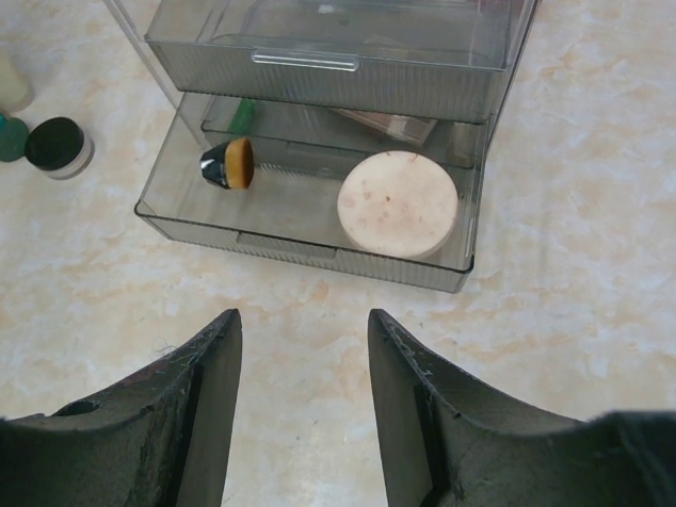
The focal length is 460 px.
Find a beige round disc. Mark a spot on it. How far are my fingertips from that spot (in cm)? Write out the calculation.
Where the fingertips would meet: pixel (304, 318), depth ≈ 14.9 cm
Beige round disc: pixel (400, 193), depth ≈ 34.4 cm
Ahead = object depth - fingertip depth = 34.4 - 14.9 = 19.5 cm
Right of the fingertips ≈ 6.6 cm
Down from the fingertips ≈ -6.6 cm
Distance = √(ahead² + right² + down²) = √(19.5² + 6.6² + (-6.6)²) = 21.6 cm
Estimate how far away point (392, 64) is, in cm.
27.9
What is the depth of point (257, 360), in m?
0.385
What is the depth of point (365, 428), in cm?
35.2
